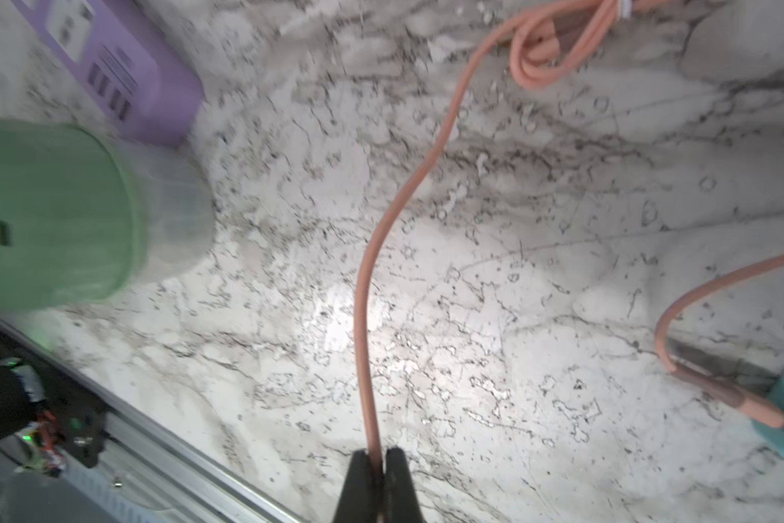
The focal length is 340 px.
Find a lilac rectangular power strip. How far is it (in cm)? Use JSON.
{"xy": [87, 21], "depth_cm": 20.6}
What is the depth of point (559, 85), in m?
0.16
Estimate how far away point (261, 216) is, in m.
0.22
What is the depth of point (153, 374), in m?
0.28
